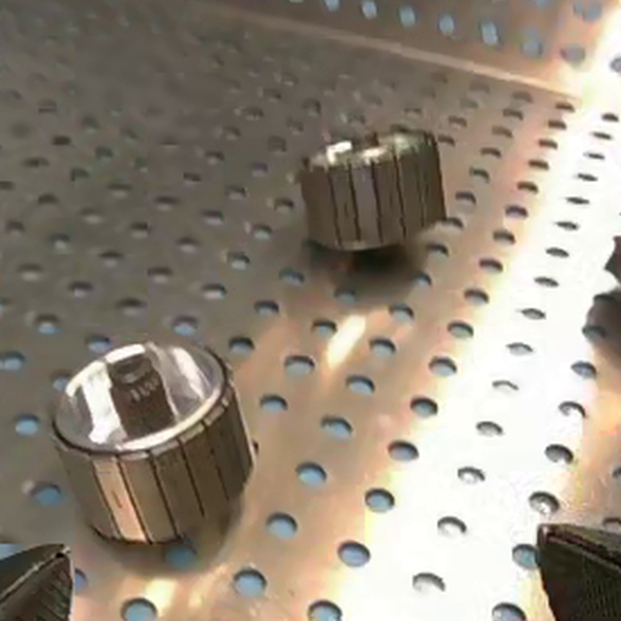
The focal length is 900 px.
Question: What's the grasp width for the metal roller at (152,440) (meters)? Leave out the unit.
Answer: 0.040

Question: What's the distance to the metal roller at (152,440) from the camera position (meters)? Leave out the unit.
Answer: 0.193

